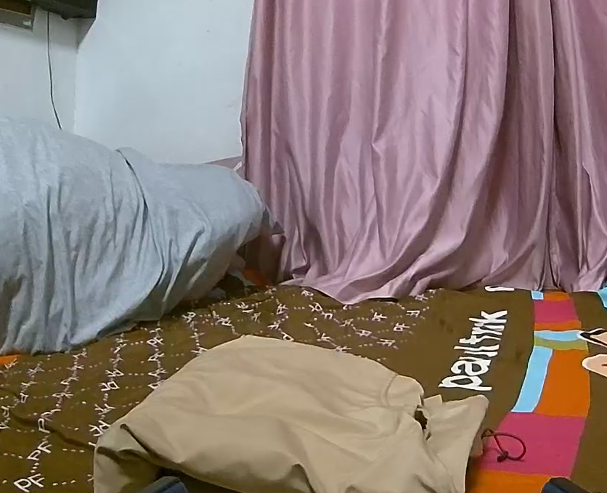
Query: Looking at this photo, what's the depth of the pink curtain seen at 518,83?
Result: 1.32 m
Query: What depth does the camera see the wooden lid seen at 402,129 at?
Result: No wooden lid visible
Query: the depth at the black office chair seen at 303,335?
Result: Black office chair not found
